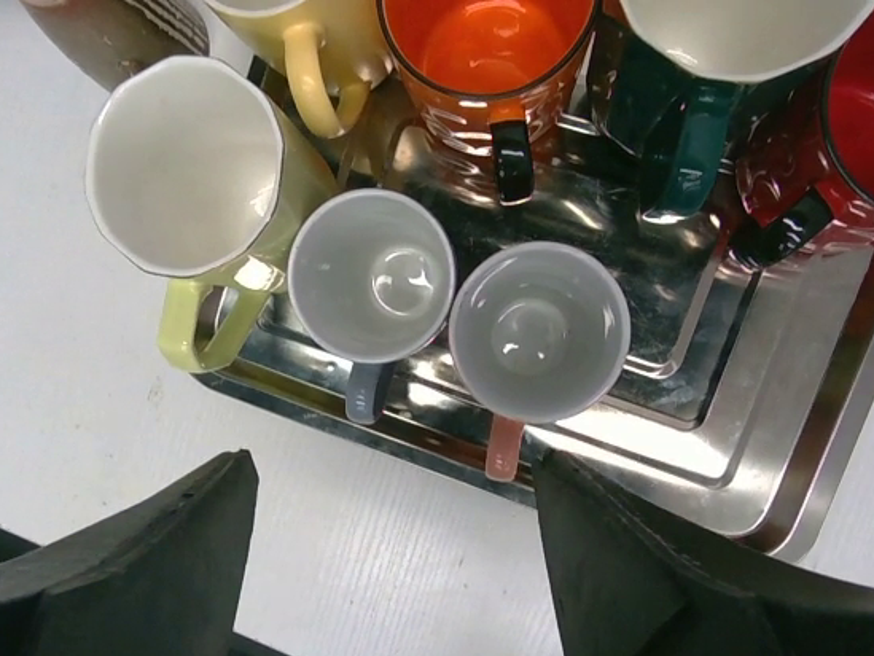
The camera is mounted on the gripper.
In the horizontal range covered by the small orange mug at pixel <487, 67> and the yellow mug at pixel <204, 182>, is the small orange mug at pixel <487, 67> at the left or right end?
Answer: right
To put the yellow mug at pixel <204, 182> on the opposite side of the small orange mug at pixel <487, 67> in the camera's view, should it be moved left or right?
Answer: right
